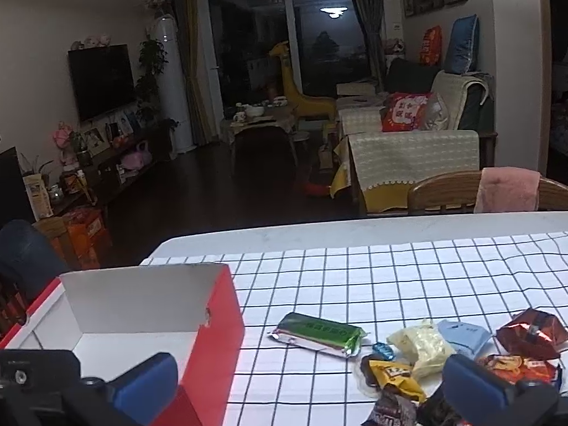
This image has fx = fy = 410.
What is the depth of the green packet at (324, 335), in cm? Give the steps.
Real size ~ 11.2 cm
Endpoints: (277, 325), (361, 344)
Size in the image = sqrt((361 - 277)**2 + (344 - 325)**2) = 86 px
Depth = focal length * real size / size in the image = 410 * 11.2 / 86 = 53.4 cm
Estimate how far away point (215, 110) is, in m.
4.794
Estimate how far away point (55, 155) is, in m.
2.784
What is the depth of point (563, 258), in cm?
62.2
